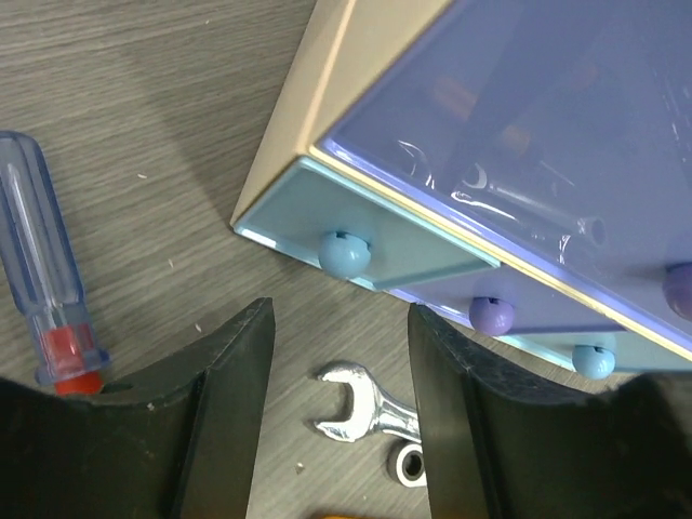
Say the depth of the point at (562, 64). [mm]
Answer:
Somewhere near 73 millimetres.
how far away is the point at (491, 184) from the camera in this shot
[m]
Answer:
Maybe 0.109 metres.
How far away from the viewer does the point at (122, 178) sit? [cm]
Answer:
Roughly 16.2 centimetres from the viewpoint.
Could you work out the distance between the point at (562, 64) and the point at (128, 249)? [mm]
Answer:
That's roughly 150 millimetres.
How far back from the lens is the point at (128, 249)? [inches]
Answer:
The camera is 6.2 inches from the point at (128, 249).
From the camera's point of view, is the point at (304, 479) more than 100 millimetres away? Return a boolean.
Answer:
True
